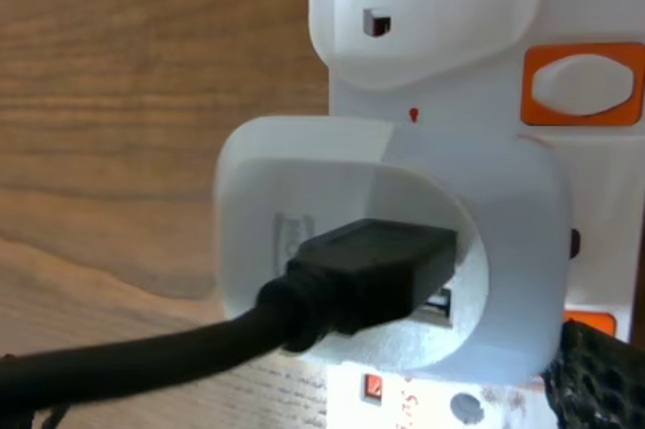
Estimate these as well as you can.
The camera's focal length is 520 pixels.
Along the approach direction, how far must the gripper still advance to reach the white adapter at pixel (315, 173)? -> 0.5in
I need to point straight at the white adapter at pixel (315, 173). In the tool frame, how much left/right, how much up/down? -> 0.3in to the right and 1.5in up
